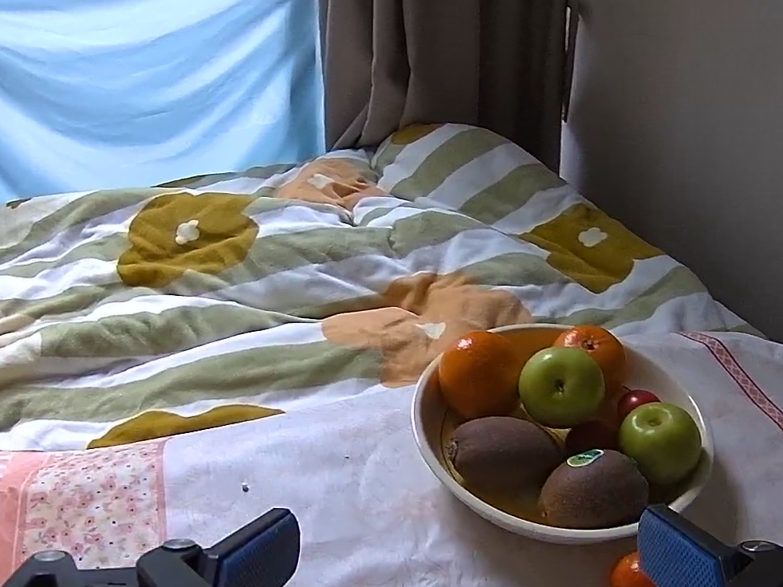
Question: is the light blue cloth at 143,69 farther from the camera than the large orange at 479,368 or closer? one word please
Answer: Farther.

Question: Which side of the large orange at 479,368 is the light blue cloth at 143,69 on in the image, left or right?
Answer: Left.

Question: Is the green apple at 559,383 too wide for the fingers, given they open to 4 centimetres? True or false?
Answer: True.

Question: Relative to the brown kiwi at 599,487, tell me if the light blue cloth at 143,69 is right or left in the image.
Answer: Left.

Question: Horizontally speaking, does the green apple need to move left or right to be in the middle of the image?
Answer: Left.

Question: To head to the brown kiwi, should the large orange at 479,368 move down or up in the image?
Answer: Down.

